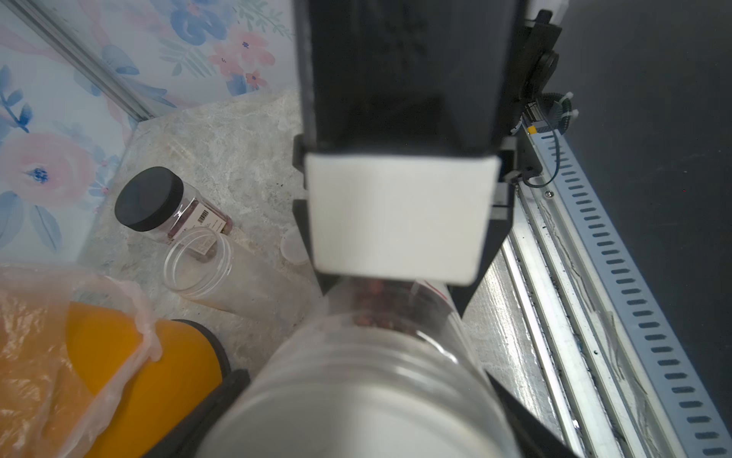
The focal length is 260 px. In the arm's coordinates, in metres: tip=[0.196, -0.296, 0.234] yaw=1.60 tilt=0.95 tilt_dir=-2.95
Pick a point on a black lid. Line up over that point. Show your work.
Black lid: pixel (148, 201)
Going straight down, the gripper lands at: (406, 372)
Error right in the image: about -0.300 m
Error up in the image: about 0.183 m
Image right, in the arm's axes = (cos(yaw), sin(yaw)) = (cos(1.60), sin(1.60)) = (-0.029, 1.000)
Image up, in the arm's axes = (-sin(yaw), cos(yaw)) = (-1.000, -0.029)
Move = error right * image right + error up * image up = -0.300 * (-0.029, 1.000) + 0.183 * (-1.000, -0.029) = (-0.174, -0.305) m
New position = tip + move = (0.196, -0.296) + (-0.174, -0.305) = (0.022, -0.601) m
Distance to move = sqrt((-0.174)^2 + (-0.305)^2) = 0.351 m
Lined up before the move (within 0.02 m)? 0.351 >= 0.02, so no
